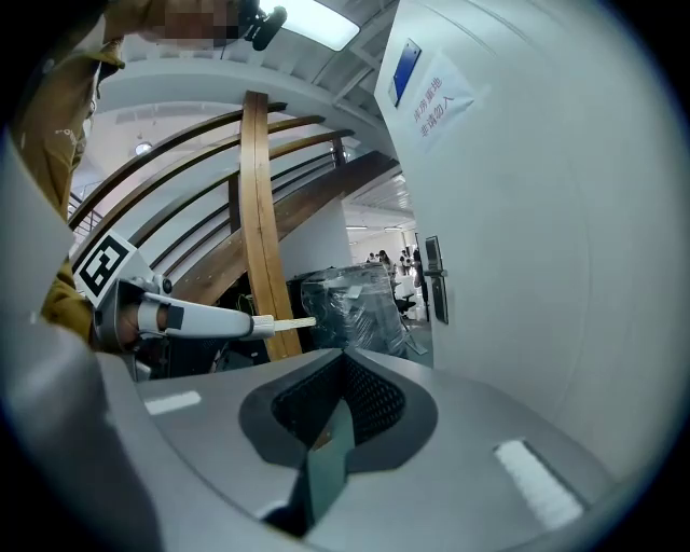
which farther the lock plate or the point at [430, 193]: The lock plate.
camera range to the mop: Not in this picture.
